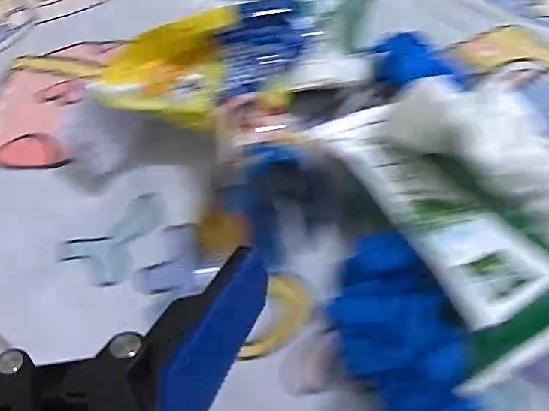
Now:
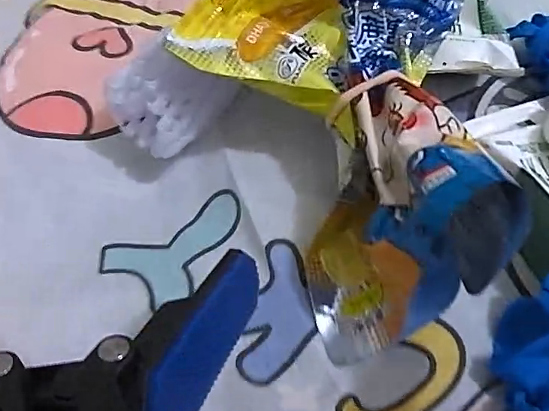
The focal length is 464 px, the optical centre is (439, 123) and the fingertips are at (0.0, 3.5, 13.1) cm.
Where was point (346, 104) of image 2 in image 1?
[215, 122]
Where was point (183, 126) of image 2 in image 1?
[114, 149]
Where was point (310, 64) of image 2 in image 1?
[197, 94]
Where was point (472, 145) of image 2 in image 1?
[305, 142]
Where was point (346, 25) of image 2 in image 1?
[222, 63]
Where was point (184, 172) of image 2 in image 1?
[120, 183]
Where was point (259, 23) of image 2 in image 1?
[161, 68]
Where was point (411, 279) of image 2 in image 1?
[255, 243]
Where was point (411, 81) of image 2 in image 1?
[267, 100]
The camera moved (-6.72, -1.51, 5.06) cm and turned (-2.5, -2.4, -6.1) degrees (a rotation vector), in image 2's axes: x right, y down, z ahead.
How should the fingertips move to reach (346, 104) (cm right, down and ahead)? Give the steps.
In image 1: (215, 122)
Lens distortion: too large to triangulate
Estimated depth ≈ 17.1 cm
Right of the camera = (x - centre x) × depth / focal length = (346 - 439) × 17.1 / 464 = -3.4 cm
Down from the camera = (y - centre y) × depth / focal length = (104 - 123) × 17.1 / 464 = -0.7 cm
Offset = (right, down, depth) - fingertips = (-3.4, -0.7, 17.1) - (0.0, 3.5, 13.1) = (-3.4, -4.2, 4.0) cm
Between the fingers? no
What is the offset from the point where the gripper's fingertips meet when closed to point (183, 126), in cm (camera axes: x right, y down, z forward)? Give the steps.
In image 1: (114, 149)
Lens distortion: too large to triangulate
Estimated depth ≈ 16.9 cm
Right of the camera ≈ -10.5 cm
Down from the camera ≈ 0.1 cm
Offset = (right, down, depth) - fingertips = (-10.5, 0.1, 16.9) - (0.0, 3.5, 13.1) = (-10.5, -3.4, 3.8) cm
Between the fingers? no
